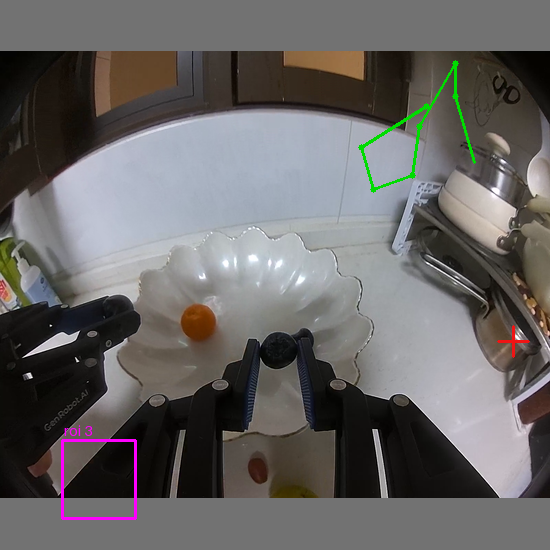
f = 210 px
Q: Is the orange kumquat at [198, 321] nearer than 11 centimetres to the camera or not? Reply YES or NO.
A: NO
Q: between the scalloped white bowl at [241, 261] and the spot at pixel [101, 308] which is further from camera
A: the scalloped white bowl at [241, 261]
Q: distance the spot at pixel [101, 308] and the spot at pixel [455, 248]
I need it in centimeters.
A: approx. 59.0 centimetres
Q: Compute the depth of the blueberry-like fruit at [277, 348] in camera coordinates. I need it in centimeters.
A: approx. 11.4 centimetres
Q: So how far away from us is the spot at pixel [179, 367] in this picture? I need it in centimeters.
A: approx. 21.7 centimetres
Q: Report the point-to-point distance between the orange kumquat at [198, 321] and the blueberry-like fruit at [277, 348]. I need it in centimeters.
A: approx. 15.2 centimetres
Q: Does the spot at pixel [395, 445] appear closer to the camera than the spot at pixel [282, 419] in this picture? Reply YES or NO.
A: YES
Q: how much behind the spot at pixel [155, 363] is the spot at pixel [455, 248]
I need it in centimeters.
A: approx. 14.5 centimetres
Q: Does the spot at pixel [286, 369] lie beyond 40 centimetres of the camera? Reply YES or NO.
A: NO
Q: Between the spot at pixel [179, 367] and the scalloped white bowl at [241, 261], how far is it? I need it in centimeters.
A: approx. 17.7 centimetres
